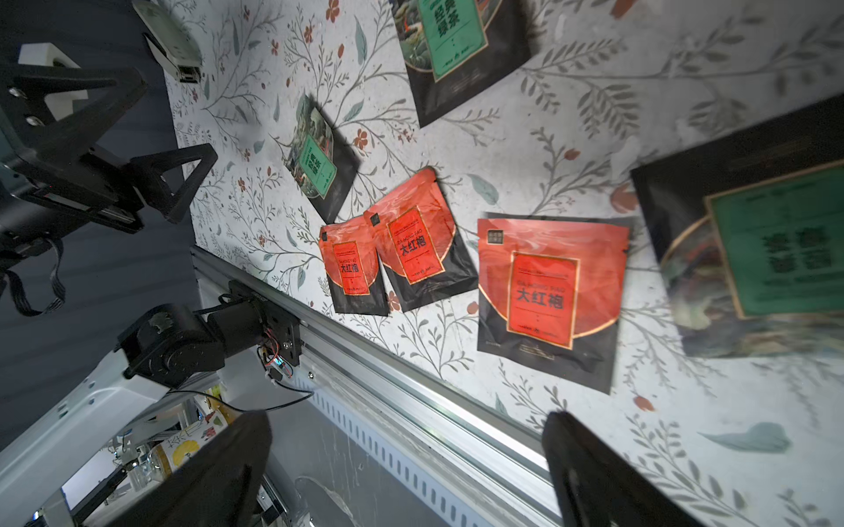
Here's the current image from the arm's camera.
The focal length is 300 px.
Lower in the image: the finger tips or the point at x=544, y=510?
The point at x=544, y=510.
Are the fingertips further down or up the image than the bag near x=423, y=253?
Down.
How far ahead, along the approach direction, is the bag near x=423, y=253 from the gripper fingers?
Approximately 13.8 cm.
